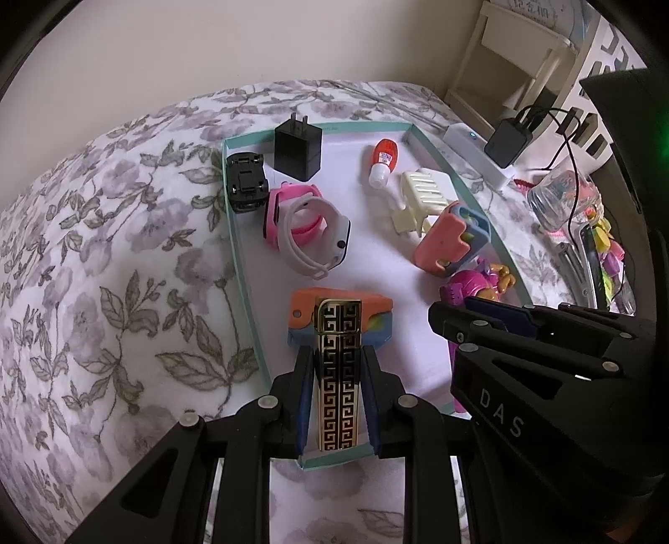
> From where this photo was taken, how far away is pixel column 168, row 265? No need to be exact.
7 in
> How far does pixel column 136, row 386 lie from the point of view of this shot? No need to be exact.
6 in
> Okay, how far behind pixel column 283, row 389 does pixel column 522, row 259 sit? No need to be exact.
6 in
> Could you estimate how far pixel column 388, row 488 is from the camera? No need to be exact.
6 in
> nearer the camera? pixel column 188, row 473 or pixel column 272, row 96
pixel column 188, row 473
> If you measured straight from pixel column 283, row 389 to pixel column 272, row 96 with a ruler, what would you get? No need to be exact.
16 in
